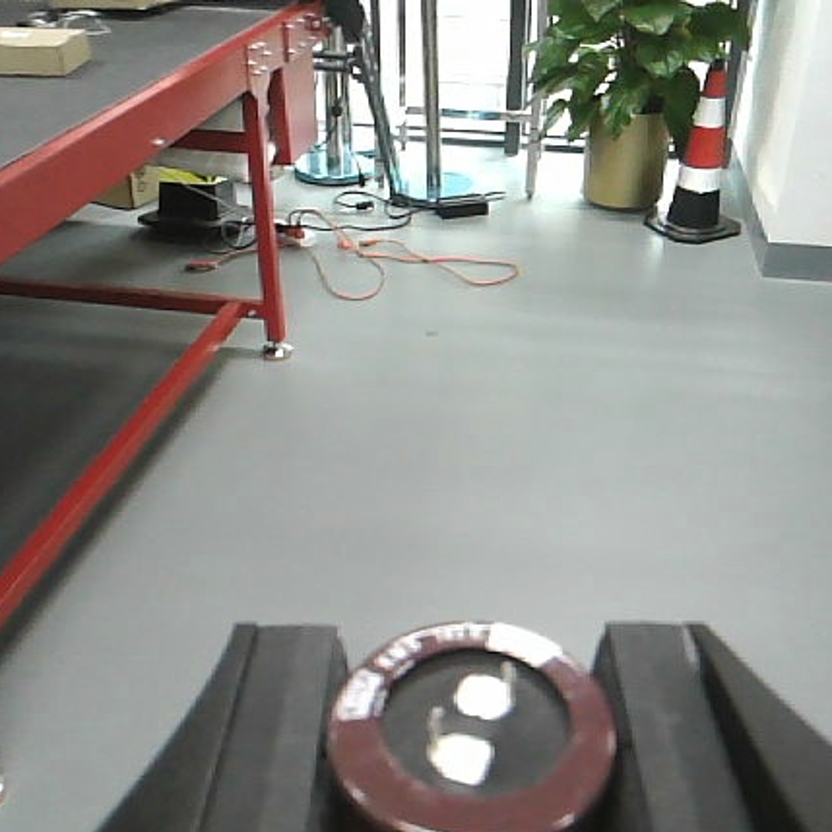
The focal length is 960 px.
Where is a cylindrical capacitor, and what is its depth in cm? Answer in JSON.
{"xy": [472, 737], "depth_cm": 9.7}
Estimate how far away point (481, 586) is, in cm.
170.0
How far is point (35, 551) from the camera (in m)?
1.572
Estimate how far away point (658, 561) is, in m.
1.762
